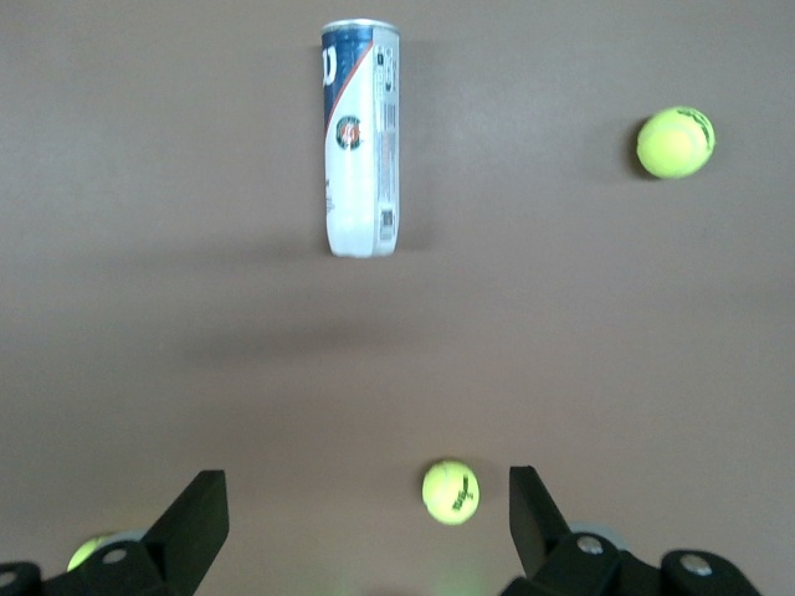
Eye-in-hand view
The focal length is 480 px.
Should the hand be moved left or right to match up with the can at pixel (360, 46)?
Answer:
I'm going with left.
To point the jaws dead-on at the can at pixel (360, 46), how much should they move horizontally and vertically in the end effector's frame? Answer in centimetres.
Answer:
The gripper should go 2.2 cm left and 25.3 cm up.
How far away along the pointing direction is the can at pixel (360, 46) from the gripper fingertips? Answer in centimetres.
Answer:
About 29.2 cm along the axis.
